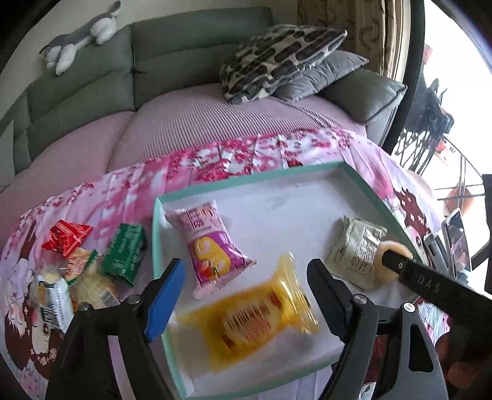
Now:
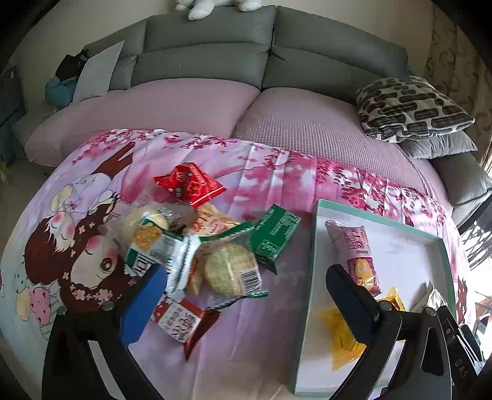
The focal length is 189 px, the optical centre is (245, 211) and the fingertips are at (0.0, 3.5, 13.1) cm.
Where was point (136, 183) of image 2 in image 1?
[40, 255]
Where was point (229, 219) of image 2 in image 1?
[87, 255]
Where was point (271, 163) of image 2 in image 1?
[127, 183]
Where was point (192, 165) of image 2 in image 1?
[59, 222]
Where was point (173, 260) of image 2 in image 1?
[54, 304]
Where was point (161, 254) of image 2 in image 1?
[49, 303]
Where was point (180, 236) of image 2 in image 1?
[52, 285]
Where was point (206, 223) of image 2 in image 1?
[73, 266]
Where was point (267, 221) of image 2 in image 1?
[116, 242]
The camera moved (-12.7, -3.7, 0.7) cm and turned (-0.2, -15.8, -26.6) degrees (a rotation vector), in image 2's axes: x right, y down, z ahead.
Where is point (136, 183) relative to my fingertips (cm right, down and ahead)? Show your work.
Same point in image 1: (40, 255)
Lens distortion: too large to triangulate
Depth by eye: about 26.5 cm
Right of the camera: about -17.5 cm
Down from the camera: about -4.6 cm
Offset = (right, down, depth) - fingertips = (-17.5, -4.6, 26.5) - (0.0, 3.5, 13.1) = (-17.5, -8.1, 13.4) cm
Is that point where the fingertips would close? no
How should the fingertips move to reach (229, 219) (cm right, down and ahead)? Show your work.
Same point in image 1: (87, 255)
Lens distortion: too large to triangulate
Depth by eye: about 21.3 cm
Right of the camera = (x - centre x) * depth / focal length = (229 - 245) * 21.3 / 189 = -1.8 cm
Down from the camera = (y - centre y) * depth / focal length = (219 - 211) * 21.3 / 189 = 0.9 cm
Offset = (right, down, depth) - fingertips = (-1.8, 0.9, 21.3) - (0.0, 3.5, 13.1) = (-1.8, -2.6, 8.2) cm
Is that point where the fingertips would close? no
